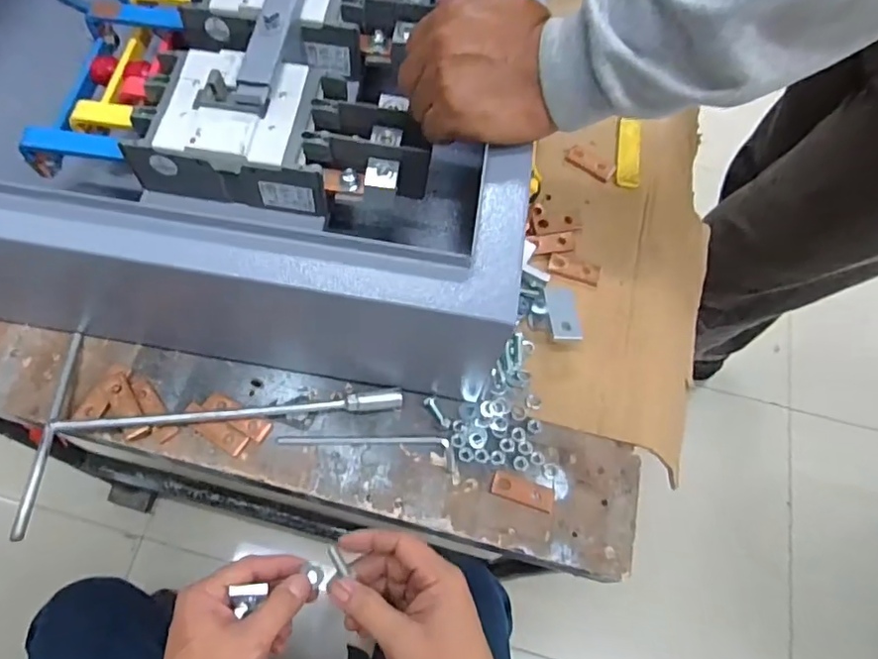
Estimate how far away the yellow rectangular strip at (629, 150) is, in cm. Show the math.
Edges: (630, 119), (626, 189)
True span ≈ 7.0 cm
Apparent span = √((630 − 626)² + (189 − 119)²) = 70 px
Focal length ≈ 560 px
Depth = focal length × true span / apparent span = 560 × 7.0 / 70 = 56.0 cm
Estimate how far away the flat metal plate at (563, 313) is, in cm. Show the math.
Edges: (558, 285), (567, 342)
True span ≈ 5.0 cm
Apparent span = √((567 − 558)² + (342 − 285)²) = 58 px
Depth = focal length × true span / apparent span = 560 × 5.0 / 58 = 48.3 cm
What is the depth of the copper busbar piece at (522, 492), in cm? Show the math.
Edges: (492, 479), (554, 502)
True span ≈ 5.3 cm
Apparent span = √((554 − 492)² + (502 − 479)²) = 66 px
Depth = focal length × true span / apparent span = 560 × 5.3 / 66 = 45.0 cm
